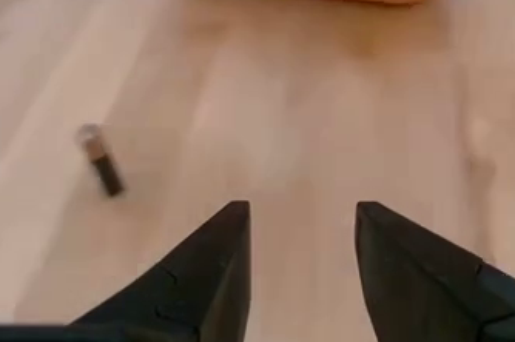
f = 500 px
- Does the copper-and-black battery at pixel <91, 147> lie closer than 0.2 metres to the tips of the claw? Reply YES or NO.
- YES
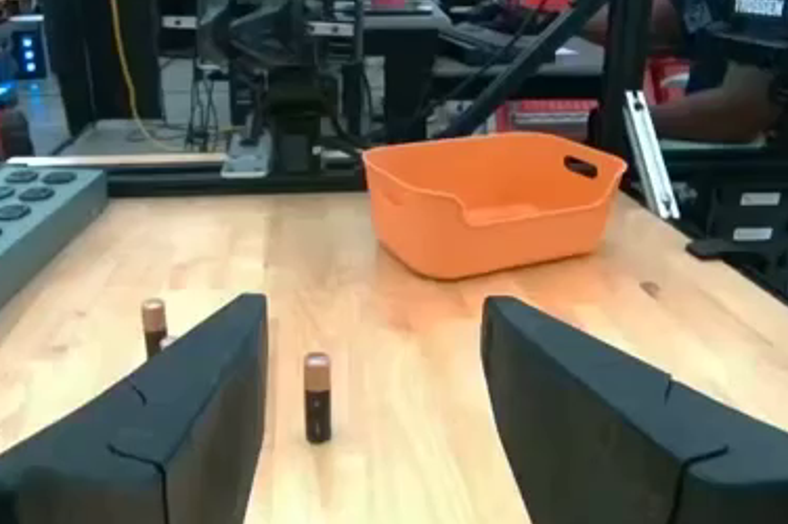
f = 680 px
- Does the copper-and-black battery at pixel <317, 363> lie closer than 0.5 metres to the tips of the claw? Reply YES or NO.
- YES
